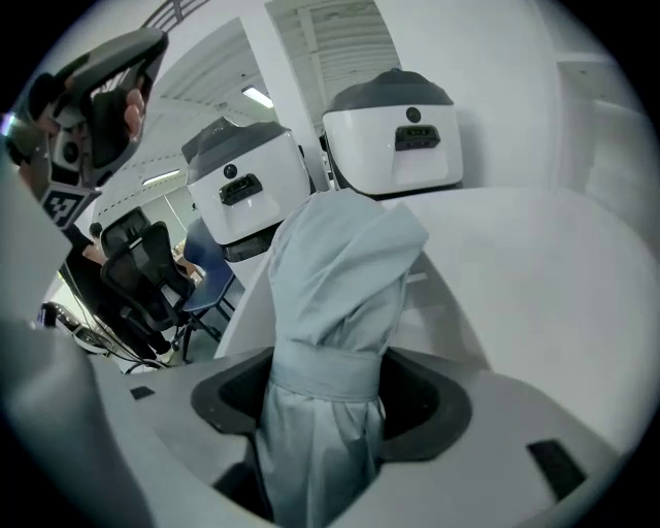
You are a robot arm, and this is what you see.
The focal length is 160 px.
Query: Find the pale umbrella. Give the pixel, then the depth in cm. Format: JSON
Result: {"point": [335, 277], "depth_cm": 7.8}
